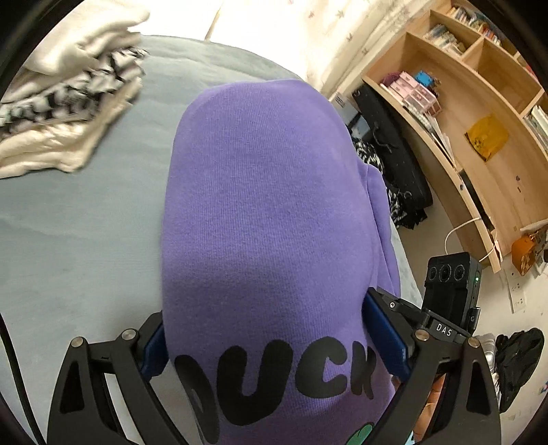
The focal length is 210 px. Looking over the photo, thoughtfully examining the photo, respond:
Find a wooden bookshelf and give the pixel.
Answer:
(480,120)

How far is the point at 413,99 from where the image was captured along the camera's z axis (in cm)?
75.8

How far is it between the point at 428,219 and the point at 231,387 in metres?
1.24

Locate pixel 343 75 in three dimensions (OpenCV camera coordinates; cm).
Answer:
(42.0, -94.5, 95.3)

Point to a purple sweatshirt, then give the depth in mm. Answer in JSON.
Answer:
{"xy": [260, 205], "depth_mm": 82}

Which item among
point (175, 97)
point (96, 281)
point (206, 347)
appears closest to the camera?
point (206, 347)

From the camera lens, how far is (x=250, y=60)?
731 millimetres

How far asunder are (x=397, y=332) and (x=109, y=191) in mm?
325

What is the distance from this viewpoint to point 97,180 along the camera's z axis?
0.695 feet

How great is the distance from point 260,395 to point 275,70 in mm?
1126

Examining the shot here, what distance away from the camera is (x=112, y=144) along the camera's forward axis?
9.80 inches

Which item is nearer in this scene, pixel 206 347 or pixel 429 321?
pixel 206 347

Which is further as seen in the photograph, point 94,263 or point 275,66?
point 275,66

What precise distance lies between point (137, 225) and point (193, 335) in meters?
0.21

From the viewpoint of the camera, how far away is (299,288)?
0.07 metres

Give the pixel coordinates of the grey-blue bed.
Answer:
(69, 233)

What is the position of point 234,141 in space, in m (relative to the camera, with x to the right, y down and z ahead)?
(-0.017, -0.042, 0.089)

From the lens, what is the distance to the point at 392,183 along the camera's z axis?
0.88 meters

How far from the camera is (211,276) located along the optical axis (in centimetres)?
7.2

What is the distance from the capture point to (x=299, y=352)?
0.218 feet
